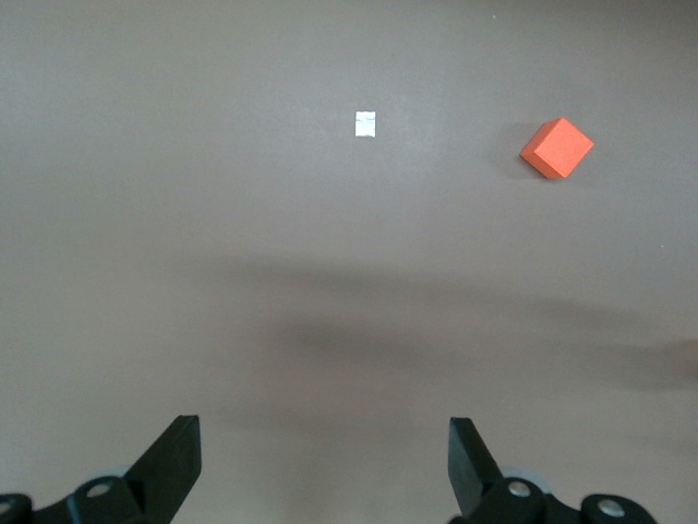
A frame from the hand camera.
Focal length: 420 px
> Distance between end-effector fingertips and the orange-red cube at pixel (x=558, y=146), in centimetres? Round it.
roughly 44 centimetres
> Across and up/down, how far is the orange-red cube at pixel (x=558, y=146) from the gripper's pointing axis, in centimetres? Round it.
24 centimetres to the right and 17 centimetres up
